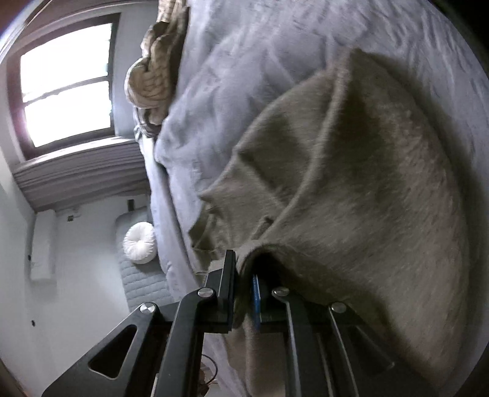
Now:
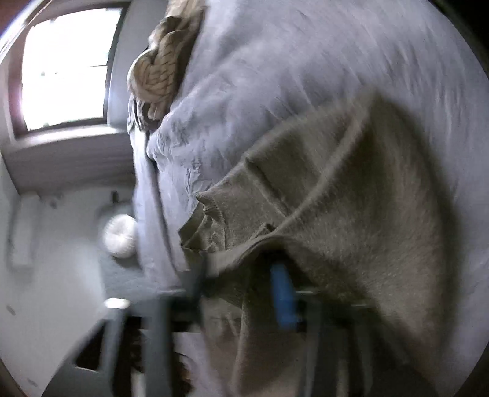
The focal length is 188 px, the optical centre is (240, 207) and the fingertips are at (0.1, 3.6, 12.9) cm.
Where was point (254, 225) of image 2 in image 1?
[255, 220]
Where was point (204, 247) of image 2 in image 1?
[213, 247]
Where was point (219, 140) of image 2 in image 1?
[213, 136]
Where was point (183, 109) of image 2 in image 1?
[178, 109]
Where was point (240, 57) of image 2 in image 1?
[223, 48]
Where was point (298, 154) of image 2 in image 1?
[286, 137]
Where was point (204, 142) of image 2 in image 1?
[199, 139]
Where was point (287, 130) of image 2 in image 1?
[270, 112]
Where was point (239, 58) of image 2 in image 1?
[222, 50]
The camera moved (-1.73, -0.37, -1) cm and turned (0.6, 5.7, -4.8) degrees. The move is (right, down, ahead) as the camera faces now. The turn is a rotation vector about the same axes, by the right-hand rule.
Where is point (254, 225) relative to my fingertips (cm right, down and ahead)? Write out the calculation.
Same point in image 1: (255, 220)
Lens distortion: small
With the camera's turn undone = (255, 220) rotated by (-0.6, -5.7, 4.8) degrees = (235, 222)
Disparity in x = 235 - 254 = -19 px
Pixels from centre = 235 - 240 = -5 px
Depth = (focal length × move right - pixels from centre × move ahead) / disparity = (188 × (-1.73) - (-5) × (-1)) / (-19) = (-325.24 - 5) / (-19) = -330.24 / (-19) = 17.4 cm
Right of the camera = (x - centre x) × depth / focal length = (254 - 240) × 17.4 / 188 = 1.3 cm
Down from the camera = (y - centre y) × depth / focal length = (225 - 207) × 17.4 / 188 = 1.7 cm
Offset = (right, down, depth) - fingertips = (1.3, 1.7, 17.4) - (0.1, 3.6, 12.9) = (1.2, -1.9, 4.5) cm
Between the fingers? no
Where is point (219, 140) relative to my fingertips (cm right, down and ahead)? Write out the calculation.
Same point in image 1: (213, 136)
Lens distortion: small
With the camera's turn undone = (213, 136) rotated by (-0.6, -5.7, 4.8) degrees = (200, 134)
Disparity in x = 200 - 219 = -19 px
Pixels from centre = 200 - 240 = -40 px
Depth = (focal length × move right - pixels from centre × move ahead) / disparity = (188 × (-1.73) - (-40) × (-1)) / (-19) = (-325.24 - 40) / (-19) = -365.24 / (-19) = 19.2 cm
Right of the camera ≈ -2.2 cm
Down from the camera ≈ -7.2 cm
Offset = (right, down, depth) - fingertips = (-2.2, -7.2, 19.2) - (0.1, 3.6, 12.9) = (-2.3, -10.8, 6.3) cm
Between the fingers? no
